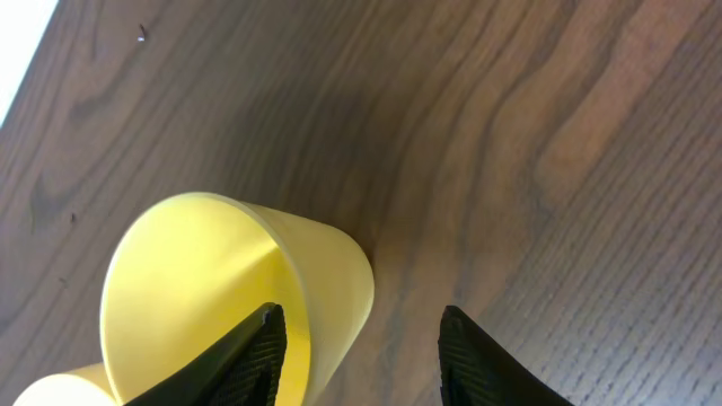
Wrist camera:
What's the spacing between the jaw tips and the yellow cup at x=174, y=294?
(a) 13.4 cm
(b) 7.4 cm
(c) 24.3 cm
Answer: b
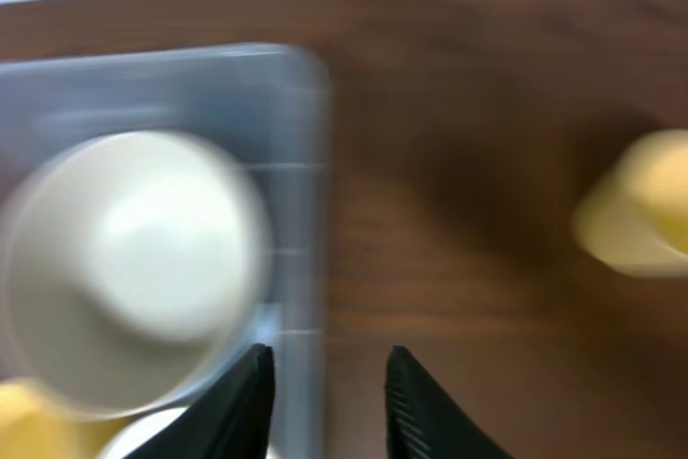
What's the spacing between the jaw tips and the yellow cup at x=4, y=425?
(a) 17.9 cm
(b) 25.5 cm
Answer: b
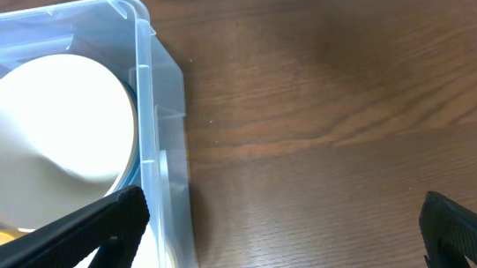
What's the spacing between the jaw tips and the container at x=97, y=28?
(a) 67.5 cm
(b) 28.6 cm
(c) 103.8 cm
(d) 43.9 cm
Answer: b
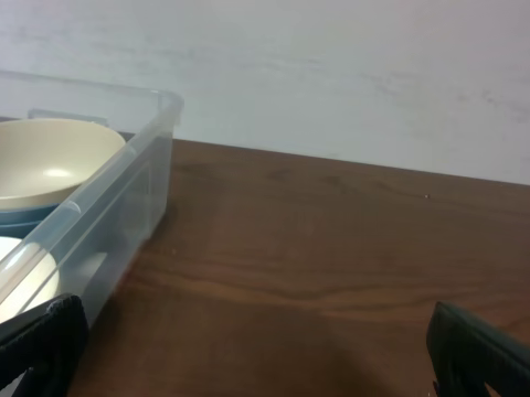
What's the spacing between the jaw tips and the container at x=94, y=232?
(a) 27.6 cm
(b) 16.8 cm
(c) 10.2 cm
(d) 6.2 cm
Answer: b
